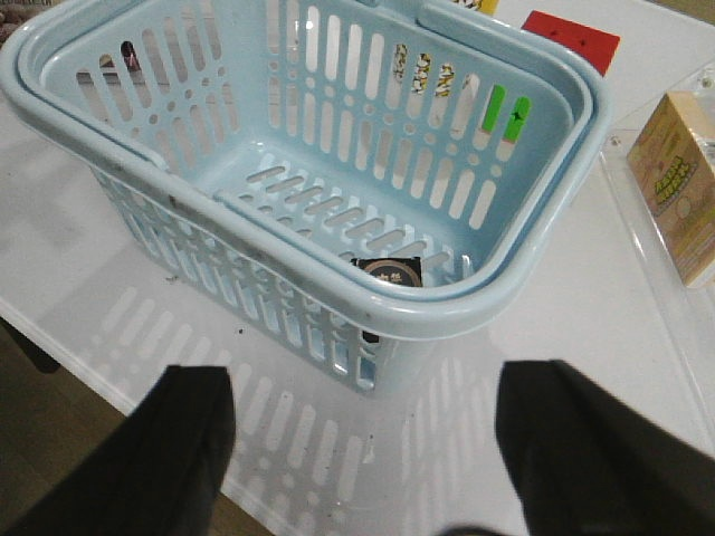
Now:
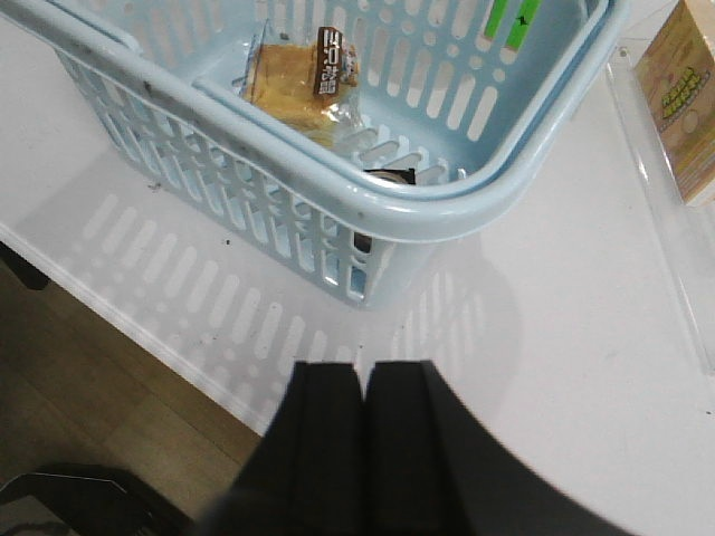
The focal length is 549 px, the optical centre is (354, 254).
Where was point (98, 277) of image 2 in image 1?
[115, 369]
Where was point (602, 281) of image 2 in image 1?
[610, 365]
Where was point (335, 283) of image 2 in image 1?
[345, 371]
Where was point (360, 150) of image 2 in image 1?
[368, 238]
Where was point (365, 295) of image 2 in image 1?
[375, 383]
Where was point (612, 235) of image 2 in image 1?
[617, 317]
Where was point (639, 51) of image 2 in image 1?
[630, 141]
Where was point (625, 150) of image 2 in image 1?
[623, 234]
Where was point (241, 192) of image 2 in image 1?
[255, 286]
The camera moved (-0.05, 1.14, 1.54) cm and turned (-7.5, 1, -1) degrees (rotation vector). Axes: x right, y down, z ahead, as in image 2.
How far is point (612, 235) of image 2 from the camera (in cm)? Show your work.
Same point in image 1: (617, 317)
Lens distortion: small
Corrected for the turn = (617, 317) rotated by (7.5, -1, 1) degrees = (603, 249)
Shift in y = 249 - 235 = 14 px
Pixels from centre = 249 - 254 = -5 px
Depth = (focal length * move down - pixels from centre * move ahead) / shift = (549 * 1.14 - (-5) * 1.54) / 14 = (625.86 - (-7.7)) / 14 = 633.56 / 14 = 45.3 cm
